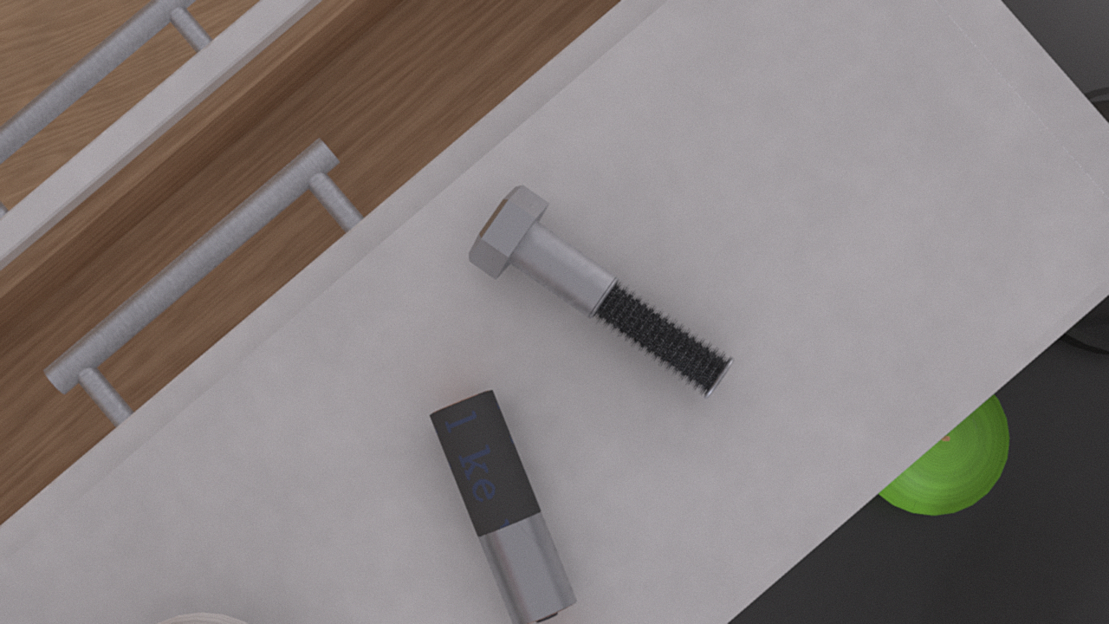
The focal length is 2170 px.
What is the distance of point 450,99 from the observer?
864 mm

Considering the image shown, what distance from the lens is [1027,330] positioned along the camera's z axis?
67.9 cm

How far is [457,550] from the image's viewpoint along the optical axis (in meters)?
0.675

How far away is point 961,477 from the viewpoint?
1.079 metres

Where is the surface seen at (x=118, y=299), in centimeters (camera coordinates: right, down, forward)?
(-17.2, -0.5, 85.9)

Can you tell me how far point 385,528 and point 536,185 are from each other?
11.7 centimetres

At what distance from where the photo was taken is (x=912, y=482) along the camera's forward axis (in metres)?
1.082

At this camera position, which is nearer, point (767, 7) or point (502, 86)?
point (767, 7)

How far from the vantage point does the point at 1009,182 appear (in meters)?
0.681

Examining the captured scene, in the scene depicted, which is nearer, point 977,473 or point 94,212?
point 94,212

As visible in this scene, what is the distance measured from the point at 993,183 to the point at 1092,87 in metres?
0.505

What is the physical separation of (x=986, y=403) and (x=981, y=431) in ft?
0.053

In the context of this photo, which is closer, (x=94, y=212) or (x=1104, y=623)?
(x=94, y=212)

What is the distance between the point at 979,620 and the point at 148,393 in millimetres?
494

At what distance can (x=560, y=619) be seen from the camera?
0.673 meters

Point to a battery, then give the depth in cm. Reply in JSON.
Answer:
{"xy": [503, 509], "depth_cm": 65.5}

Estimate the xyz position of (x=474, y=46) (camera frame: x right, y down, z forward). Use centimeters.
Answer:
(-3.2, -10.6, 86.5)

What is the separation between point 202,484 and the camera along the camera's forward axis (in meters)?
0.676
